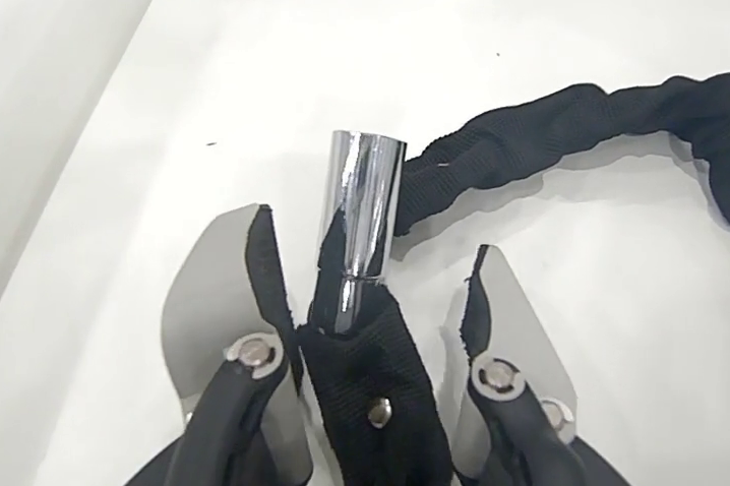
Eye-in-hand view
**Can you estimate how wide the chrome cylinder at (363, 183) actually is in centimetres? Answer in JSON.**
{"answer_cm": 2}

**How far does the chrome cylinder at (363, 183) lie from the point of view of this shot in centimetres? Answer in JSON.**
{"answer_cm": 12}

